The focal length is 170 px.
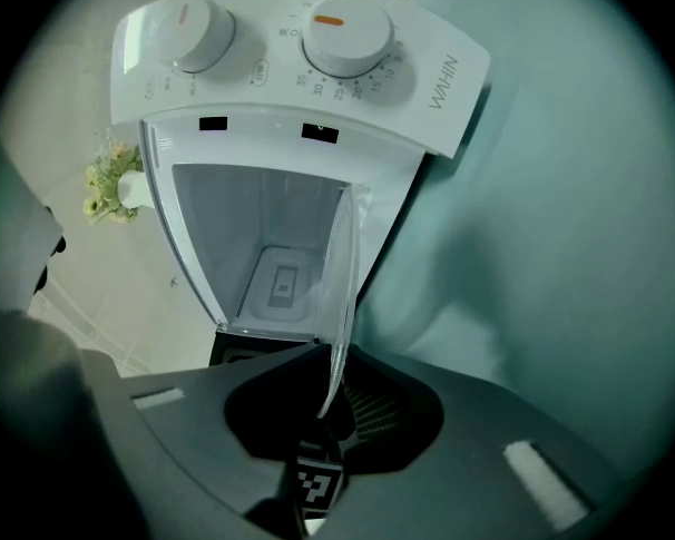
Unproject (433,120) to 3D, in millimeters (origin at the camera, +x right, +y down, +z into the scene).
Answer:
(57, -89, 71)

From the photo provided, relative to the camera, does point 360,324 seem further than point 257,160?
Yes

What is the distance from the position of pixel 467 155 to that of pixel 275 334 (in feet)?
1.185

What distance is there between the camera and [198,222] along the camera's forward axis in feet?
0.522

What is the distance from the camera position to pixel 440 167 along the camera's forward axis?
0.105 metres

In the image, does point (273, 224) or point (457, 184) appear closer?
point (457, 184)

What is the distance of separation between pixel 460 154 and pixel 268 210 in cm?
40.9

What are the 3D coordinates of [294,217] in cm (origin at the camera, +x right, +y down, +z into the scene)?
(-11.4, -13.8, 42.8)

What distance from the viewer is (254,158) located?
0.109 meters

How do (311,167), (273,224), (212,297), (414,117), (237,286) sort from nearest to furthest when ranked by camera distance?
(414,117) → (311,167) → (212,297) → (237,286) → (273,224)

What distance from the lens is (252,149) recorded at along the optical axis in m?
0.104

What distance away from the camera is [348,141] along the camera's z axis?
102mm

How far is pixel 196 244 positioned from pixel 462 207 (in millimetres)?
253

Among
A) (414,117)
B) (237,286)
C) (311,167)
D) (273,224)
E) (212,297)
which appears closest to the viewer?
(414,117)

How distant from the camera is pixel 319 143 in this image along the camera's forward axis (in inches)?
4.11

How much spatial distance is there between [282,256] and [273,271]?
5.6cm

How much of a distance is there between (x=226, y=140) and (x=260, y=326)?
29.7 centimetres

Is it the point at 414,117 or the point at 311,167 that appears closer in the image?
the point at 414,117

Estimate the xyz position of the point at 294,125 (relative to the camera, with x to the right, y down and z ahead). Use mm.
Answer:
(-30, -99, 93)

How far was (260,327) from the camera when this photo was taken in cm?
29.9

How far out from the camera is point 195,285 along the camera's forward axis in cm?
19.6

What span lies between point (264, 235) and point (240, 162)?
349mm

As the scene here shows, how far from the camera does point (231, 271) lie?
0.277 m
